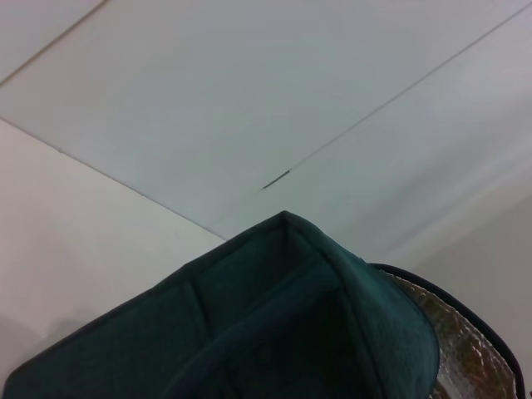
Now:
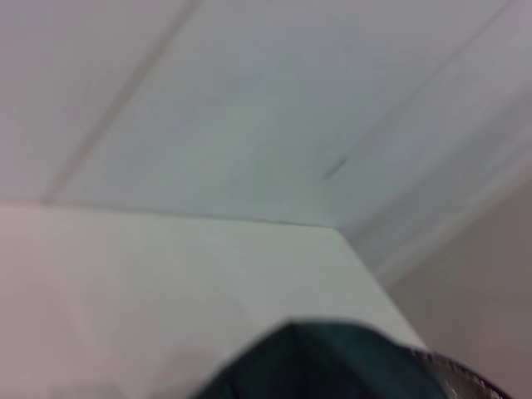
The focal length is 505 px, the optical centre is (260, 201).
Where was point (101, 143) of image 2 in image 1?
[68, 42]
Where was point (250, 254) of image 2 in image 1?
[180, 245]
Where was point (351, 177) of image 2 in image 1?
[286, 196]
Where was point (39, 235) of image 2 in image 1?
out of view
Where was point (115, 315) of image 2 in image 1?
[40, 238]
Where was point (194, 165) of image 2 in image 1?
[151, 115]
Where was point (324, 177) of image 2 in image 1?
[264, 186]
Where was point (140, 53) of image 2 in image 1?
out of view
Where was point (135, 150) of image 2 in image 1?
[100, 68]
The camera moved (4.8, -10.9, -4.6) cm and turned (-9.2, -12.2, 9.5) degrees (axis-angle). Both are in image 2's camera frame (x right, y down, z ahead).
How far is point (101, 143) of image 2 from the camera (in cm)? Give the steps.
Match in image 1: (68, 42)
Lens distortion: small
With the camera's turn undone = (68, 42) rotated by (9.2, 12.2, -9.5) degrees = (146, -13)
Parallax in y = -13 - 143 = -156 px
Pixels from centre = -13 - 201 = -214 px
Depth = (focal length · move down - pixels from centre · move ahead) / parallax = (505 · (-10.9) - (-214) · (-4.6)) / (-156) = (-5504.5 - 984.4) / (-156) = -6488.9 / (-156) = 41.6 cm
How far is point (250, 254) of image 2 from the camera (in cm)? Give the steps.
Match in image 1: (180, 245)
Lens distortion: small
With the camera's turn undone = (180, 245) rotated by (9.2, 12.2, -9.5) degrees = (290, 167)
Parallax in y = 167 - 254 = -87 px
Pixels from centre = 167 - 201 = -34 px
Depth = (focal length · move down - pixels from centre · move ahead) / parallax = (505 · (-10.9) - (-34) · (-4.6)) / (-87) = (-5504.5 - 156.4) / (-87) = -5660.9 / (-87) = 65.1 cm
